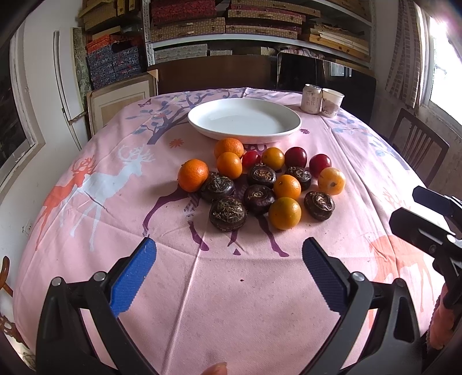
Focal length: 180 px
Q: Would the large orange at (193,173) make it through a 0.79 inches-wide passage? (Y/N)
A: N
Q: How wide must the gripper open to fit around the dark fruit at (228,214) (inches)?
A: 1.7
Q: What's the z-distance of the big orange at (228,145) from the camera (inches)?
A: 10.2
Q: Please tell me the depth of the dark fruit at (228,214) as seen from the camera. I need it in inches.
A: 7.6
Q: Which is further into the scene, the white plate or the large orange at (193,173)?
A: white plate
